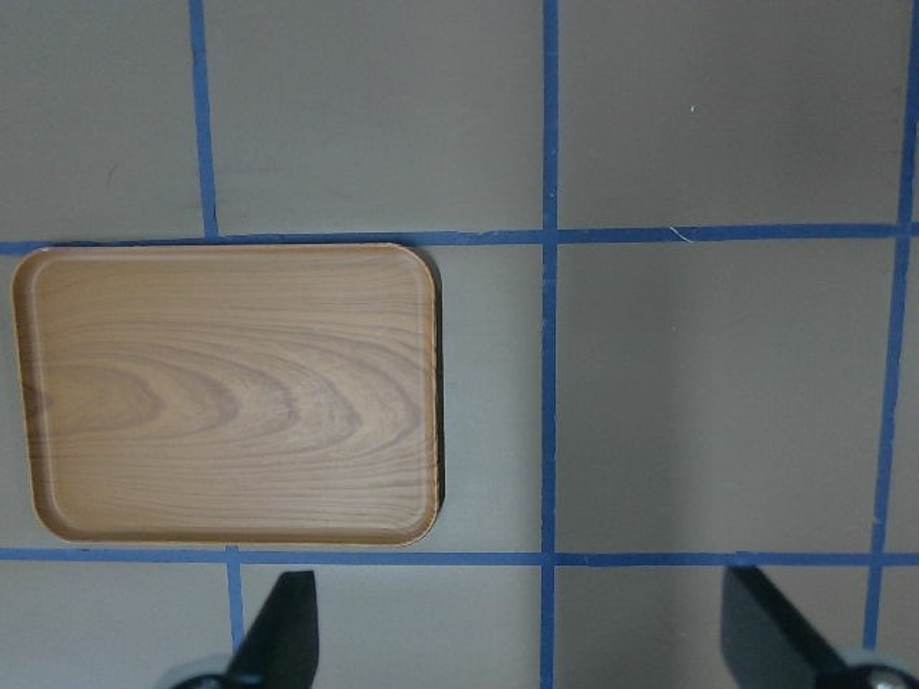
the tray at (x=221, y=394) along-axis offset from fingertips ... 333 millimeters
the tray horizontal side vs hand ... left
